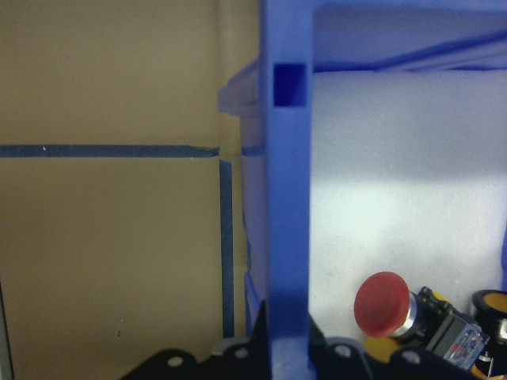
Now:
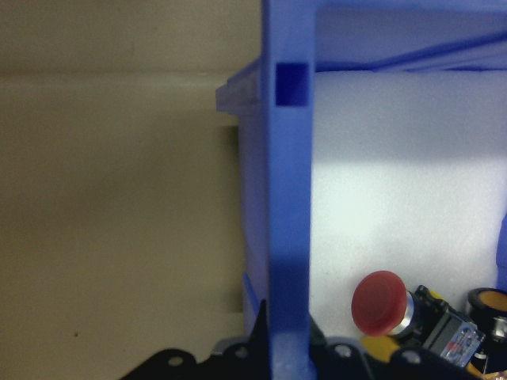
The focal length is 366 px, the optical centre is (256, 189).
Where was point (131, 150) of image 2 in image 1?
out of view
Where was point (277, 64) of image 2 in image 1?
moved
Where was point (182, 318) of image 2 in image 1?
[95, 67]
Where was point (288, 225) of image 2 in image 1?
moved
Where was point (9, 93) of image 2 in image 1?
out of view
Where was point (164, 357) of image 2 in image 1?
on the gripper
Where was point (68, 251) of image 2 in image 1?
out of view
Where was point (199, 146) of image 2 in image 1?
out of view
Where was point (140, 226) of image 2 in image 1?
out of view
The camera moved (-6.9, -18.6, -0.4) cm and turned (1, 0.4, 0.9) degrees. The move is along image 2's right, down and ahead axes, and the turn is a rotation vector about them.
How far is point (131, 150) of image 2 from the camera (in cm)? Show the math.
Match in image 1: out of view, so can't triangulate
Depth ≈ 25.9 cm
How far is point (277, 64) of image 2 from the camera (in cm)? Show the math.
Match in image 1: it moved, so can't triangulate
Depth ≈ 8.3 cm
